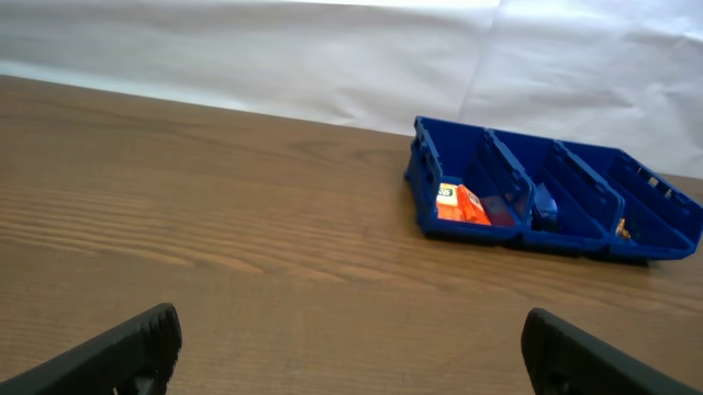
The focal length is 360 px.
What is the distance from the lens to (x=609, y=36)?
525 millimetres

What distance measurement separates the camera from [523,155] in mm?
496

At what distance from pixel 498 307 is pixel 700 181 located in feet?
2.082

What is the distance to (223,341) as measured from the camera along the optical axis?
255 millimetres

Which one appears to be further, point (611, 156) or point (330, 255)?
point (611, 156)

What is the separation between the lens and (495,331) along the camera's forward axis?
0.987 ft

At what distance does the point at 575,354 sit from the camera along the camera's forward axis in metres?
0.072

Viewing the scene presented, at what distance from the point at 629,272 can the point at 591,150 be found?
177mm

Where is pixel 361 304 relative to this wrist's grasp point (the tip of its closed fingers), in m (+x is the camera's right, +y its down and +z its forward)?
(0.015, 0.055, 0.206)

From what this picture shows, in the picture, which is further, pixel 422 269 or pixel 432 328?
pixel 422 269

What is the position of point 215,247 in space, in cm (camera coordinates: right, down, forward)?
(-11.8, 4.5, 32.9)

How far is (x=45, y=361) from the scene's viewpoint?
225 millimetres

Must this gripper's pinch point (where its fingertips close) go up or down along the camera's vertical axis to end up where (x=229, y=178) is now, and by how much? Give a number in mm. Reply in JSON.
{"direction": "up", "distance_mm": 60}

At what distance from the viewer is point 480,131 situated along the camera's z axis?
1.547ft

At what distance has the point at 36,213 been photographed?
32.8 centimetres

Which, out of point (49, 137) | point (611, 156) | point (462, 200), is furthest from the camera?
point (611, 156)

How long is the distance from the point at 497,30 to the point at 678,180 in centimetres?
46.0

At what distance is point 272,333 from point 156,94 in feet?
1.591

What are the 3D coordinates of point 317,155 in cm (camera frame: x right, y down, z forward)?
(-3.7, -6.2, 50.9)

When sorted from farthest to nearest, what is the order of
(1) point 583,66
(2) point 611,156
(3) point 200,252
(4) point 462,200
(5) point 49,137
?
1. (1) point 583,66
2. (2) point 611,156
3. (5) point 49,137
4. (4) point 462,200
5. (3) point 200,252

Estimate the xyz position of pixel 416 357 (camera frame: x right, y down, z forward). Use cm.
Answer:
(5.6, 12.1, 27.0)

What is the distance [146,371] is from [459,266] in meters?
0.323

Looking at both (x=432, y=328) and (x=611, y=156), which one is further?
(x=611, y=156)

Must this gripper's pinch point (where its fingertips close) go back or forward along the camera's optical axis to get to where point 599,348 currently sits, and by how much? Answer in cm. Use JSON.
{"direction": "back", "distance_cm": 2.6}

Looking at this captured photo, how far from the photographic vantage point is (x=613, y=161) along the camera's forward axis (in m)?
0.488

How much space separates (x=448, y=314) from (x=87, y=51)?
631 millimetres

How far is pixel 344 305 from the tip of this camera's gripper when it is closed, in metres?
0.209
